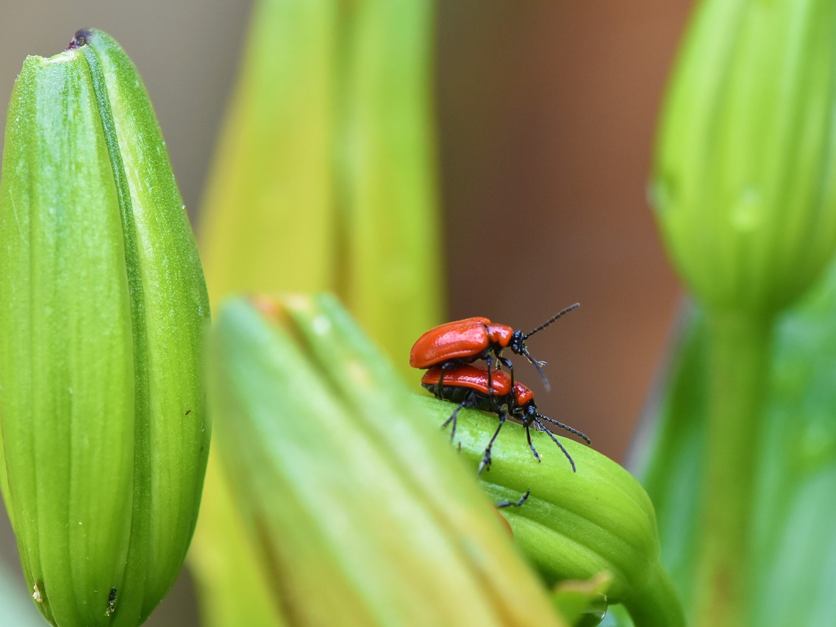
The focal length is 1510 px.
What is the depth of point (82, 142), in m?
0.08
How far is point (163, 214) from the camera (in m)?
0.08
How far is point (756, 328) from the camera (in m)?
0.11
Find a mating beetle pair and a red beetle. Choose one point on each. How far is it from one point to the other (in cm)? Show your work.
Mating beetle pair: at (484, 382), depth ≈ 9.1 cm
Red beetle: at (474, 345), depth ≈ 9.6 cm
Gap across the image ≈ 0.2 cm
Depth gap = 9.6 - 9.1 = 0.5 cm
Straight-line distance = sqrt(gap across the image^2 + depth gap^2) = sqrt(0.2^2 + 0.5^2) = 0.5 cm
